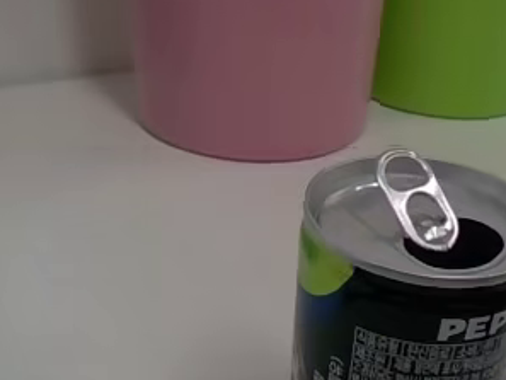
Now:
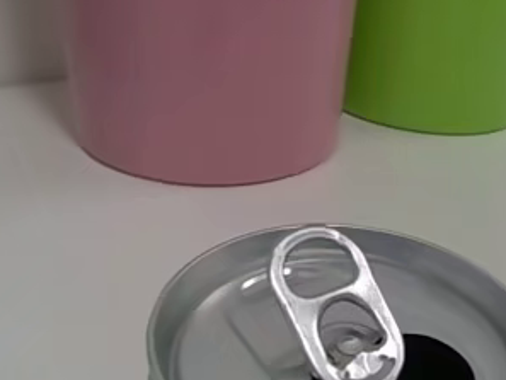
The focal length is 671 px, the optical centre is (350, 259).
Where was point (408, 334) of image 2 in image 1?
[459, 218]
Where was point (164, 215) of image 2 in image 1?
[225, 184]
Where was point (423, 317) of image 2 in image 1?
[468, 209]
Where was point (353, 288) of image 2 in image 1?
[426, 188]
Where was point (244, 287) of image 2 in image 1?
[357, 190]
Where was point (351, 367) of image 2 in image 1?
[427, 234]
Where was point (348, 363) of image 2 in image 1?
[425, 232]
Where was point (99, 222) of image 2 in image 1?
[172, 189]
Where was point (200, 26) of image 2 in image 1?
[257, 23]
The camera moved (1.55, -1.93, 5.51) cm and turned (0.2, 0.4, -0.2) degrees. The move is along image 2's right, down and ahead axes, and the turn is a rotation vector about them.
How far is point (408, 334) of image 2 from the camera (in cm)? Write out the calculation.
Match in image 1: (459, 218)
Lens distortion: small
Corrected for the turn = (459, 218) rotated by (-0.2, -0.4, 0.2) degrees = (454, 221)
Disparity in y = 221 - 334 = -113 px
Pixels from centre = 221 - 259 = -38 px
Depth = (focal length × move down - pixels from centre × move ahead) / disparity = (671 × (-1.93) - (-38) × 5.51) / (-113) = (-1295.03 - (-209.38)) / (-113) = -1085.65 / (-113) = 9.6 cm
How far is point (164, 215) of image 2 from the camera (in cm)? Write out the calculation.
Match in image 1: (225, 184)
Lens distortion: small
Corrected for the turn = (225, 184) rotated by (-0.2, -0.4, 0.2) degrees = (220, 186)
Disparity in x = 220 - 164 = 56 px
Pixels from centre = 220 - 350 = -130 px
Depth = (focal length × move right - pixels from centre × move ahead) / disparity = (671 × 1.55 - (-130) × 5.51) / 56 = (1040.05 - (-716.3)) / 56 = 1756.35 / 56 = 31.4 cm
